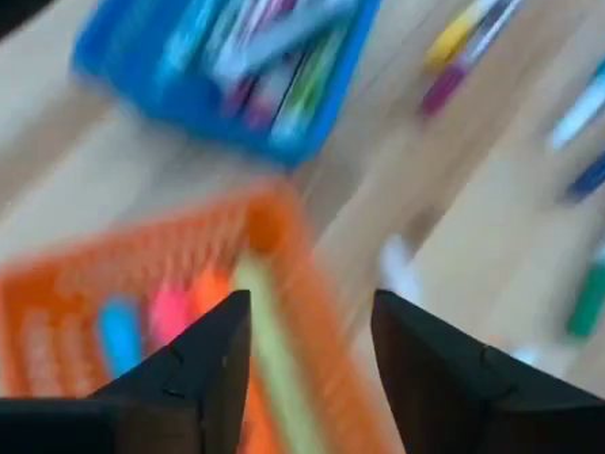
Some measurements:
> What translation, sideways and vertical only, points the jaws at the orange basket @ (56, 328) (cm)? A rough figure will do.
10 left, 4 down
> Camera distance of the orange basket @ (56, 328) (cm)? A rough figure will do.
17
